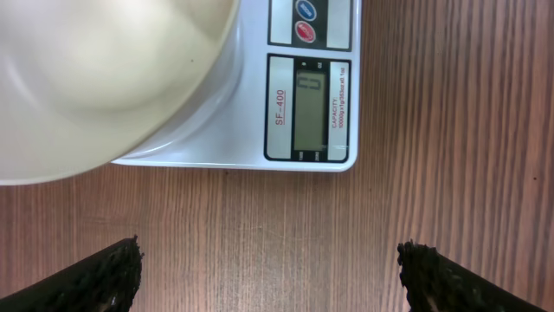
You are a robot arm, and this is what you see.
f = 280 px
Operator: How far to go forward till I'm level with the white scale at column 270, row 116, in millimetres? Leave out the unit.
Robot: 100
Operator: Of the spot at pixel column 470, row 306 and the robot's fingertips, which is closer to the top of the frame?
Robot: the robot's fingertips
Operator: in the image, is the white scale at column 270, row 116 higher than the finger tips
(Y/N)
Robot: Y
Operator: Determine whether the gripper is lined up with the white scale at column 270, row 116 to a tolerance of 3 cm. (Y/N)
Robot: Y
